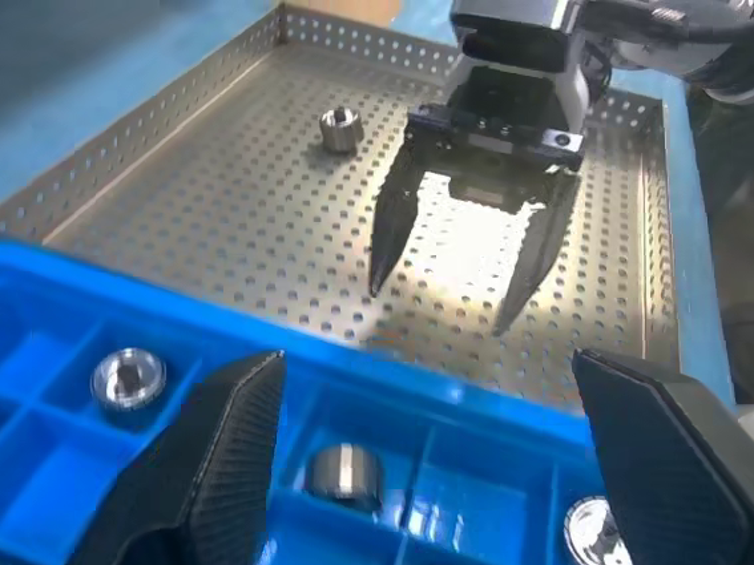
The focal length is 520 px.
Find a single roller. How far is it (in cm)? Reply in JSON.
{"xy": [338, 128], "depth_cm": 41.5}
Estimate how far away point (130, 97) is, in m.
0.454
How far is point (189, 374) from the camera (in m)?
0.248
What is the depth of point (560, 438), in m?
0.223
